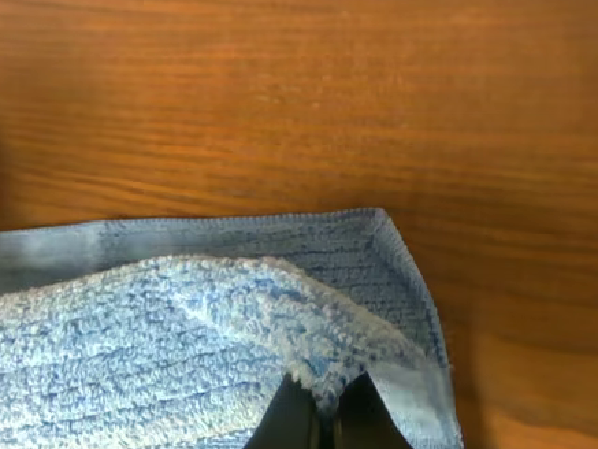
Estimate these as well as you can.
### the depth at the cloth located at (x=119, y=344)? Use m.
About 0.169 metres

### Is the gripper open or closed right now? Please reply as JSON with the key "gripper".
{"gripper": "closed"}

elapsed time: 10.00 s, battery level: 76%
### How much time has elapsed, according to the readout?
The elapsed time is 10.00 s.

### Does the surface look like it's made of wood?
Yes, it looks like wood.

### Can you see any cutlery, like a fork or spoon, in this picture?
No, there is no cutlery in view.

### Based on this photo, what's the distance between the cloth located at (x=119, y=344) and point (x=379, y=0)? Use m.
About 0.188 metres

